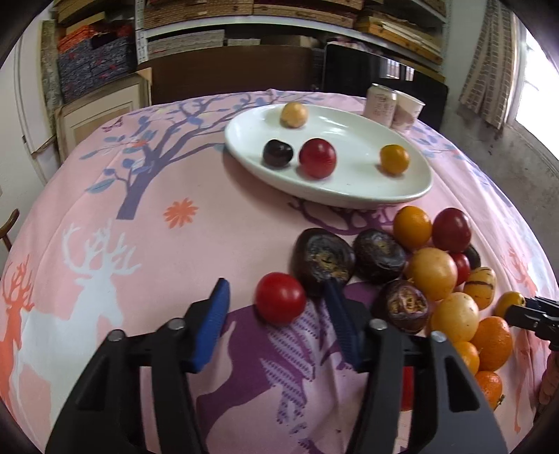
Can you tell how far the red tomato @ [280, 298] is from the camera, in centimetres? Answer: 11.1 centimetres
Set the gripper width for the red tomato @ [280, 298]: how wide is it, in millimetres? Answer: 29 millimetres
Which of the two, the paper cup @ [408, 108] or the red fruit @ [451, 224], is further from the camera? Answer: the paper cup
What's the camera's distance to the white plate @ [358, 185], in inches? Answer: 8.3 inches
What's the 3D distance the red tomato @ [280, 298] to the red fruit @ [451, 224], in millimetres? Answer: 149 millimetres
